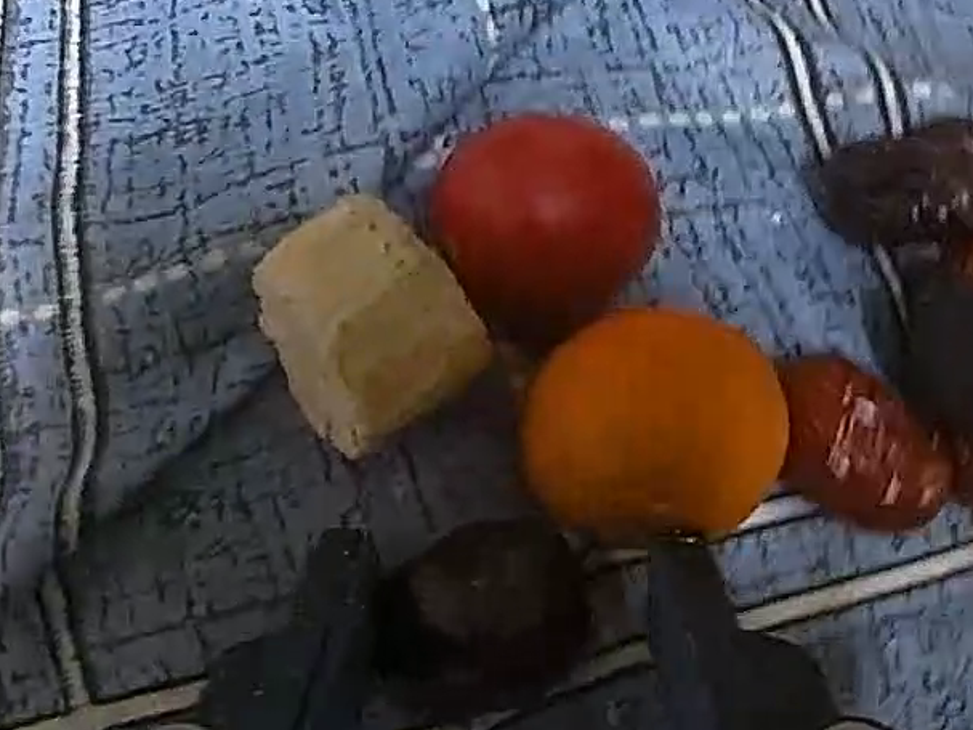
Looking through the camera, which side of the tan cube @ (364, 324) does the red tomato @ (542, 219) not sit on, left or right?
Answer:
left
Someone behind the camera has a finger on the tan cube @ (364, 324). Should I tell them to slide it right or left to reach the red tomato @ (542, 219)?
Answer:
right
